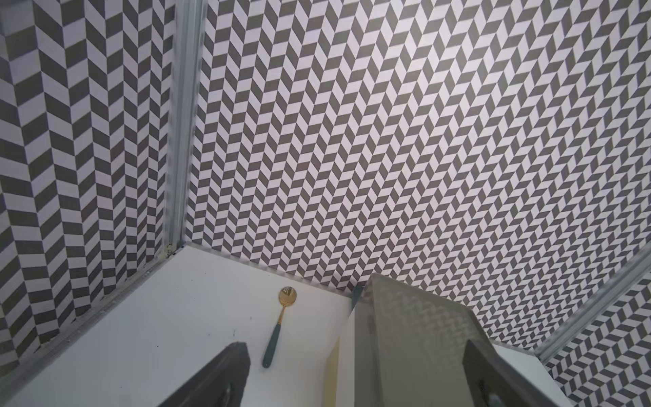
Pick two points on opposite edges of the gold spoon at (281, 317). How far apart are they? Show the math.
True size: about 16.8 cm
Edge pixels: (271, 363), (289, 286)
Size in pixels = sqrt((289 - 271)^2 + (363 - 286)^2) = 79 px
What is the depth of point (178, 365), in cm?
36.1
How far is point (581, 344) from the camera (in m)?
0.716
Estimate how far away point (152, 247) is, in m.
0.524
